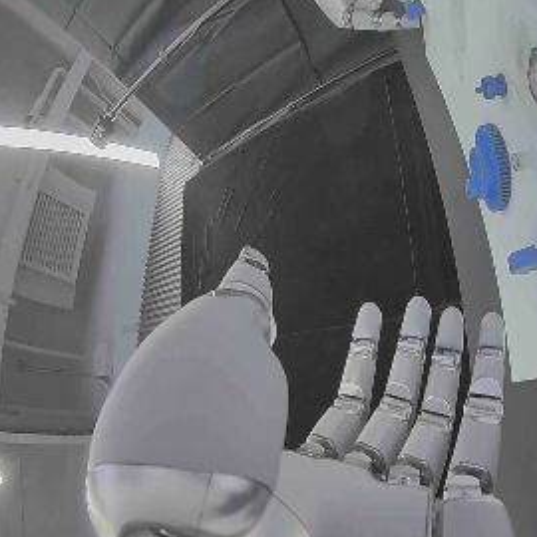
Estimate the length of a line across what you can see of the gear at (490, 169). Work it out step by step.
Real size ≈ 5.6 cm
Edge pixels: (490, 124), (490, 209)
Apparent size = 209 − 124 = 85 px
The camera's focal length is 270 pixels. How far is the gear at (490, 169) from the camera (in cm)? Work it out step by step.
Depth = focal length × real size / apparent size = 270 × 5.6 / 85 = 17.8 cm
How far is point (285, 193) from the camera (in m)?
1.198
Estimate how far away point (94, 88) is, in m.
2.106
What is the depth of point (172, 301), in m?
1.760
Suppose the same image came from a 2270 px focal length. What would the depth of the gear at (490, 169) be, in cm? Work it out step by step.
Depth = focal length × real size / apparent size = 2270 × 5.6 / 85 = 149.6 cm
